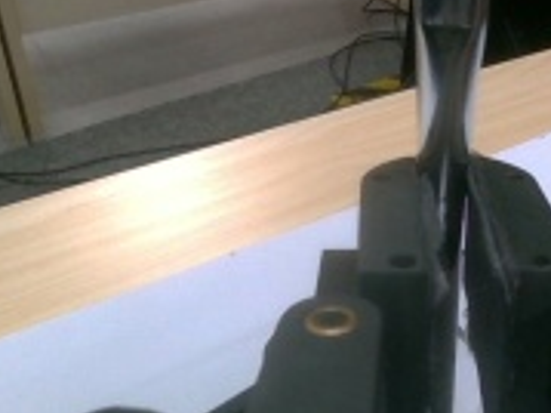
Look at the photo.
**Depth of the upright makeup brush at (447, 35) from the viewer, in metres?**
0.082 metres.

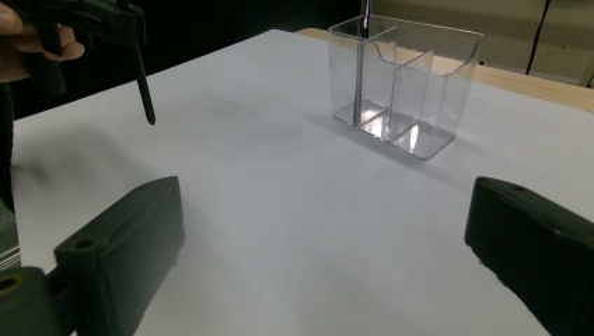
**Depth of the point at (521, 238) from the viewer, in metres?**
0.072 metres.

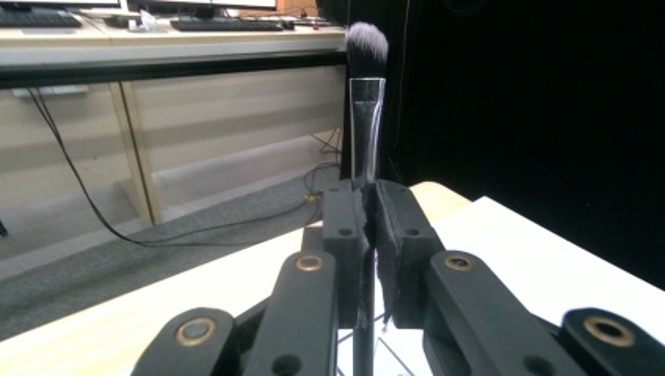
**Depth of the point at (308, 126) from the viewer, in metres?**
1.671 metres.

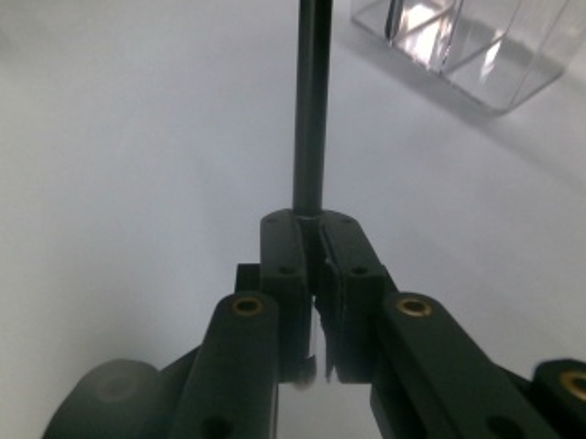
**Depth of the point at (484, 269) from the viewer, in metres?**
0.178 metres.

